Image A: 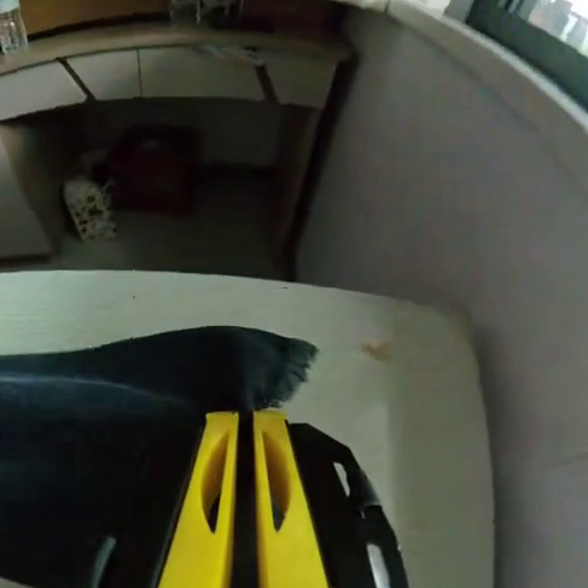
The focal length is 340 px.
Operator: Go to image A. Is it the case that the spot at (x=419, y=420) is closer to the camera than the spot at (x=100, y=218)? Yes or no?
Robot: Yes.
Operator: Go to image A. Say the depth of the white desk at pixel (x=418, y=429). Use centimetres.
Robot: The camera is 23 cm from the white desk at pixel (x=418, y=429).
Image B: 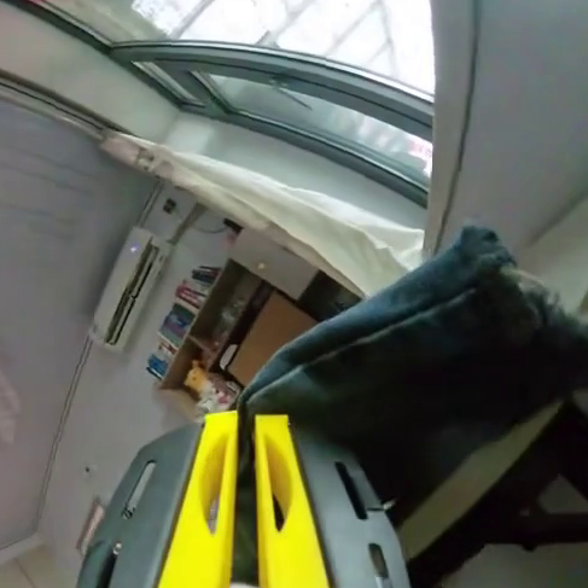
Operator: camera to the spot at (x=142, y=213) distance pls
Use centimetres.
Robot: Roughly 250 cm.
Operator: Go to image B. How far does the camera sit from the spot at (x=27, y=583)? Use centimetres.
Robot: Its depth is about 211 cm.
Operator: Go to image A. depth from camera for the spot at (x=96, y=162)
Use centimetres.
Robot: It's 126 cm away.
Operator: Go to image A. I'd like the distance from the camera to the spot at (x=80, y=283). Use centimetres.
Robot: Estimated at 24 cm.
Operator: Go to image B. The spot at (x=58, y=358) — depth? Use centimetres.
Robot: Roughly 236 cm from the viewpoint.
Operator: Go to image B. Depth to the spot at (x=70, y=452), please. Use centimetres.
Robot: The spot at (x=70, y=452) sits about 263 cm away.
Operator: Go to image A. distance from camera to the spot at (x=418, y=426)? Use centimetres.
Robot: Somewhere near 23 cm.
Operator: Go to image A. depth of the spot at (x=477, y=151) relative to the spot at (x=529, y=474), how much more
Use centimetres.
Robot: 13 cm.
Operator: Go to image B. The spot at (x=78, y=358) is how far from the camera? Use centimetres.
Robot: Roughly 257 cm.
